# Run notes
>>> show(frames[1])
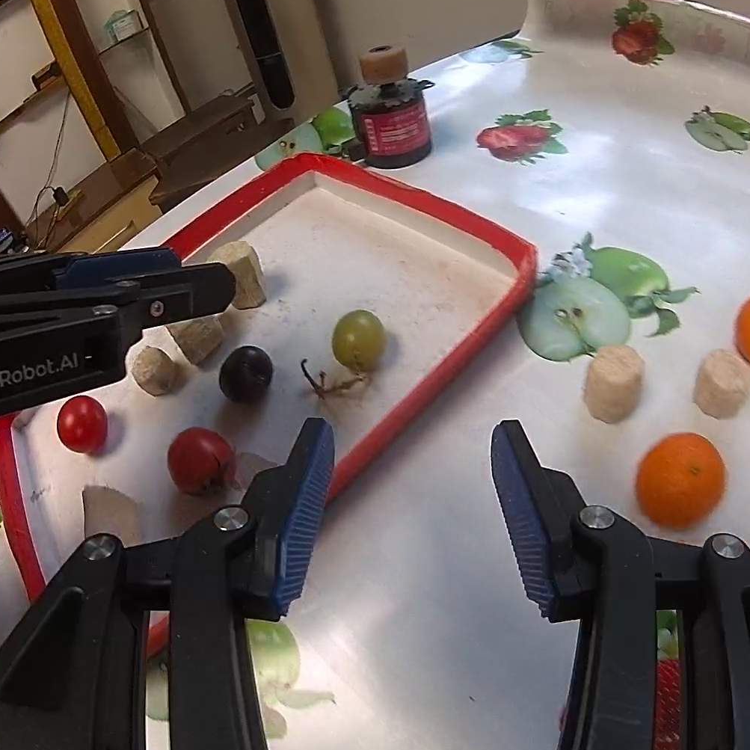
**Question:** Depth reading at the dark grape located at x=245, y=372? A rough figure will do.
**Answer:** Approximately 21 cm.

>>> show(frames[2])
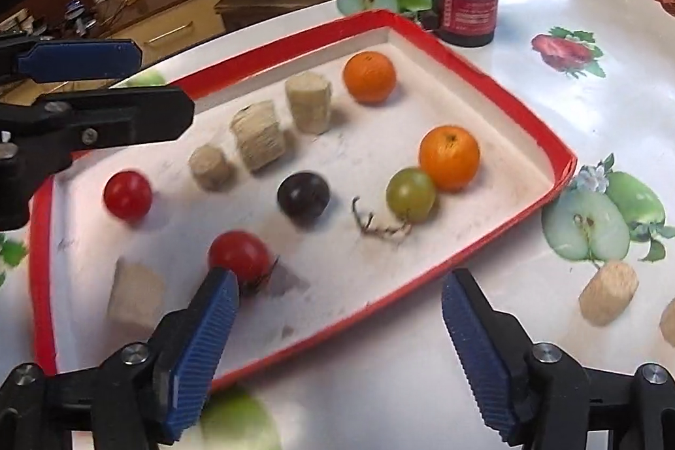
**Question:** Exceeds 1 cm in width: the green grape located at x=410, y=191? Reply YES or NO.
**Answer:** YES.

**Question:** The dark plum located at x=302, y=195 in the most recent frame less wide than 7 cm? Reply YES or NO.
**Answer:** YES.

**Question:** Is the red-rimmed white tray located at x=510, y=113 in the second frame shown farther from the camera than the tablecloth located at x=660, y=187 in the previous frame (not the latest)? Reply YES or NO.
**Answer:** NO.

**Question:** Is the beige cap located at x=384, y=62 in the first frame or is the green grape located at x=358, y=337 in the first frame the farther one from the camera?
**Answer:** The beige cap.

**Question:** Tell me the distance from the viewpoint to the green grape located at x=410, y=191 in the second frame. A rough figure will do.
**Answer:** Approximately 20 cm.

